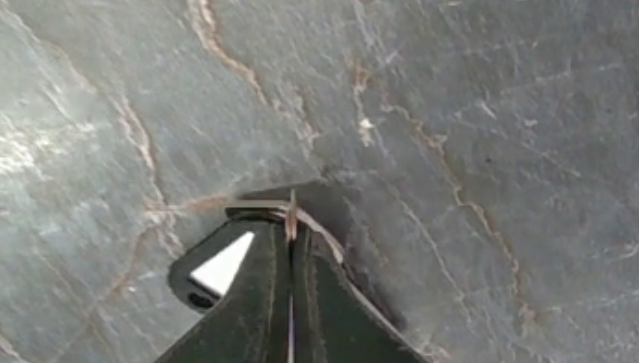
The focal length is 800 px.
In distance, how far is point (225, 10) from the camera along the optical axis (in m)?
0.139

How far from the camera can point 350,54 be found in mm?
140

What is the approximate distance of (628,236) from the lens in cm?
15.5

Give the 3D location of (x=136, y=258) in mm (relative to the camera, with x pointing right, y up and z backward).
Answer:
(-43, -18, -186)

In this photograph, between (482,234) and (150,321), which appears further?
(150,321)

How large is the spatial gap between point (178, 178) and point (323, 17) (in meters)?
0.051

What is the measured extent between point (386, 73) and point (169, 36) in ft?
0.131

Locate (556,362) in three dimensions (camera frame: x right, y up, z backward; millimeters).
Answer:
(53, -40, -182)

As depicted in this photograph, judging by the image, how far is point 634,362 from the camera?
17.7 centimetres

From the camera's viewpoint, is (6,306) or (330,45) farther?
(6,306)

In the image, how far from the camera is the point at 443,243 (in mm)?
165

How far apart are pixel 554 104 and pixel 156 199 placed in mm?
84

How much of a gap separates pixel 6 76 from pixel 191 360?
0.094 m

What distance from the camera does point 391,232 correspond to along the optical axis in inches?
6.52

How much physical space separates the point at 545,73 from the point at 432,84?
0.019 m

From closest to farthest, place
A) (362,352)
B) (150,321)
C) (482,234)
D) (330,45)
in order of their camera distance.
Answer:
(362,352) → (330,45) → (482,234) → (150,321)

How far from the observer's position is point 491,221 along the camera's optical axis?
0.159 meters

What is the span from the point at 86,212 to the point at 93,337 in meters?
0.046

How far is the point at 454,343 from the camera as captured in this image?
7.25 inches

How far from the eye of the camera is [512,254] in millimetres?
164

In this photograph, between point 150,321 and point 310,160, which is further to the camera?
point 150,321

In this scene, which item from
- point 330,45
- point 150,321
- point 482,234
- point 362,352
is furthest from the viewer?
point 150,321

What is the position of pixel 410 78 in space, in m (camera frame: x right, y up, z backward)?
(0.016, 0.018, -0.141)
